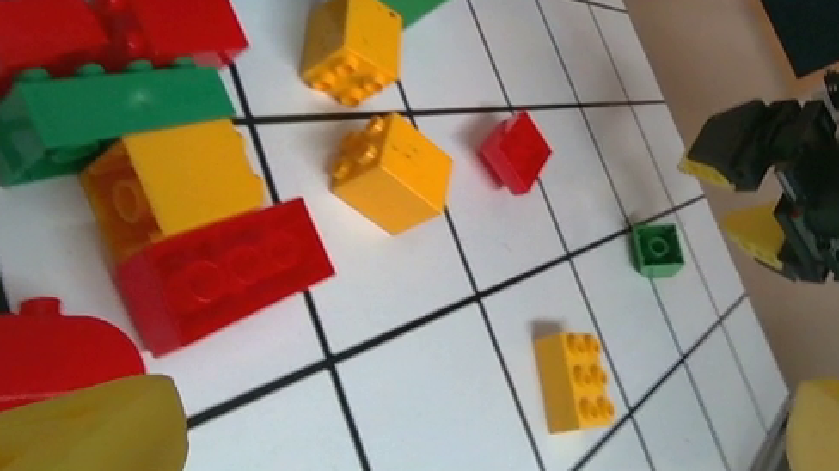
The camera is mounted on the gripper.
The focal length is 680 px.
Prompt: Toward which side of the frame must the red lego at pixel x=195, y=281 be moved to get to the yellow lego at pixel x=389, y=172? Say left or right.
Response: right

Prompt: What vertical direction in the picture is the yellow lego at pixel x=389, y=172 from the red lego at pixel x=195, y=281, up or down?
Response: up

